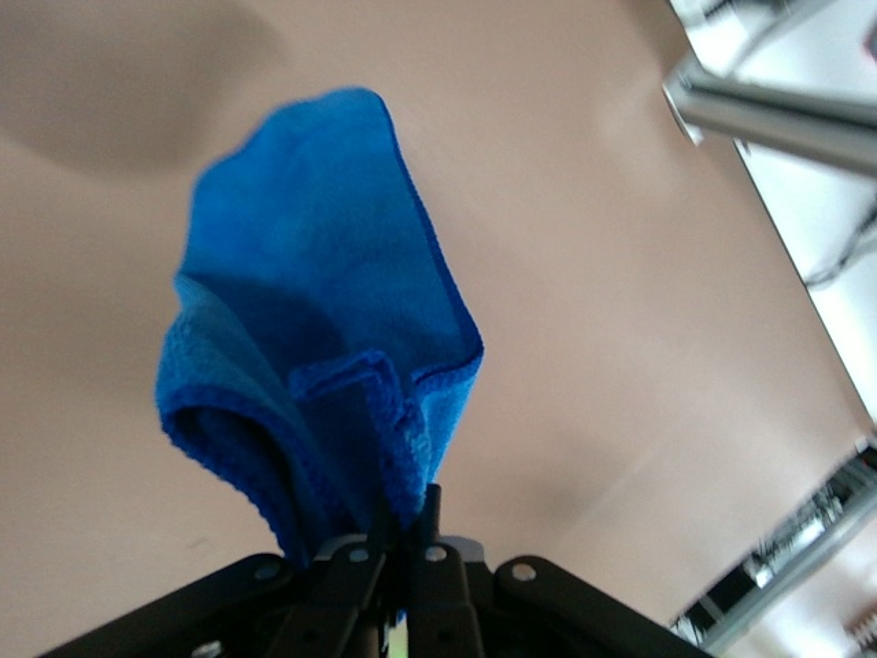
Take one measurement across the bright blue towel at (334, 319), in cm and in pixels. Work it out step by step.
True size ≈ 9.3 cm
Opposite edges: (157, 393), (448, 273)
Apparent size = √((448 - 157)² + (393 - 273)²) = 315 px
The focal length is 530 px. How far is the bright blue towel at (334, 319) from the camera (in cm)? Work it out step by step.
Distance from the camera = focal length · true size / apparent size = 530 · 9.3 / 315 = 15.6 cm
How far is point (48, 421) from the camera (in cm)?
41.8
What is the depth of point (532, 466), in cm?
73.9
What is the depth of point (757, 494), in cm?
118.3
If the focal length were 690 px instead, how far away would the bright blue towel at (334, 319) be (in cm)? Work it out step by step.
Distance from the camera = focal length · true size / apparent size = 690 · 9.3 / 315 = 20.4 cm
